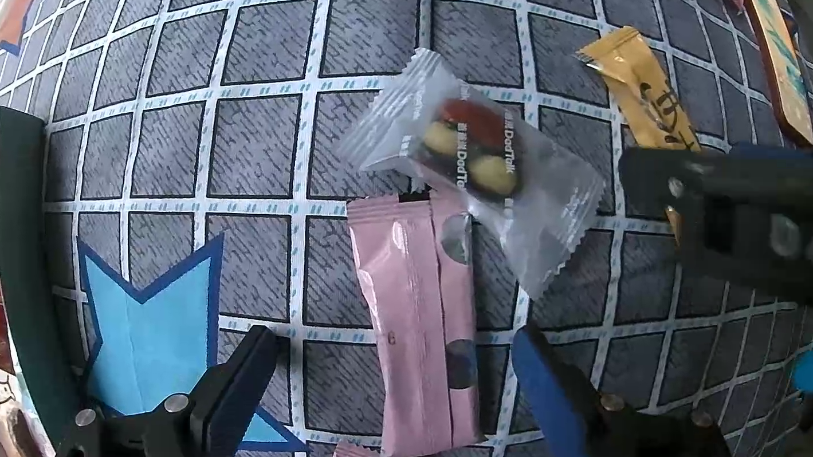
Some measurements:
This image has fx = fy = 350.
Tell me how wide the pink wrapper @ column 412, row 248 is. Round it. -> 3 centimetres
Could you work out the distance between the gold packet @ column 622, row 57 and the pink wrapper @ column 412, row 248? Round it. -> 13 centimetres
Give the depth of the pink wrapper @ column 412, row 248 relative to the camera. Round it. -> 12 centimetres
